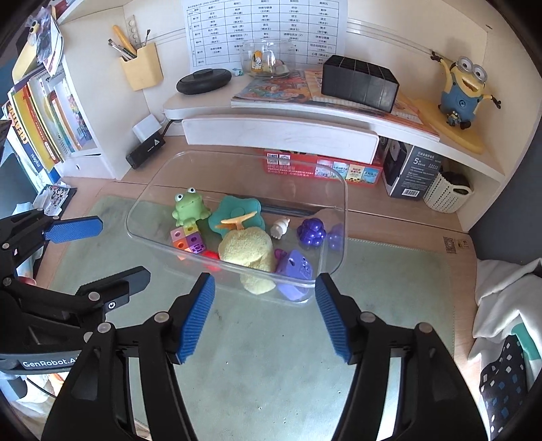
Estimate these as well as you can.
Would the white basket at x=441, y=198 get closer to the centre if the camera's view shifted left?
no
If a cloth were dragged sideways across the view toward the left, which would be the final one it met, the green toy at x=189, y=210 or the purple toy at x=311, y=233?
the green toy
Were the purple toy at x=311, y=233 and the green toy at x=189, y=210 swapped, would the camera then see the purple toy at x=311, y=233 to the right or left of the green toy at x=189, y=210?
left
